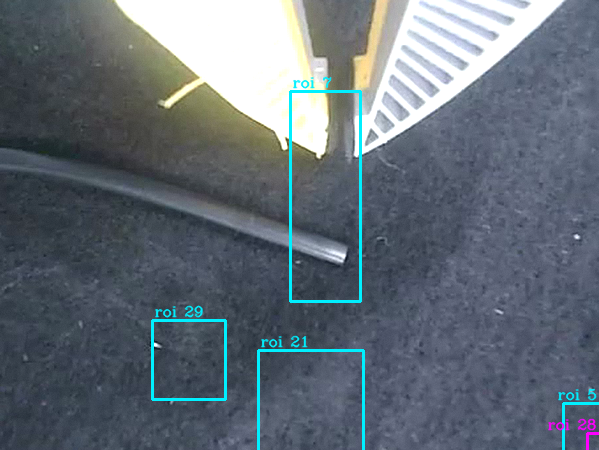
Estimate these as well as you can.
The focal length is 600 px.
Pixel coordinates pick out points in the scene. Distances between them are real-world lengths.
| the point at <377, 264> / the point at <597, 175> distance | 1.9 in |
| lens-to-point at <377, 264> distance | 4.8 in |
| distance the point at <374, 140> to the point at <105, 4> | 2.5 in |
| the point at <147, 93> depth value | 4.8 in |
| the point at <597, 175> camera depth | 5.0 in |
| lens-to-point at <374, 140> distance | 4.6 in |
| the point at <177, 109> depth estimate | 4.8 in |
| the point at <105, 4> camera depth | 4.9 in |
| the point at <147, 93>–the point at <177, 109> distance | 0.3 in |
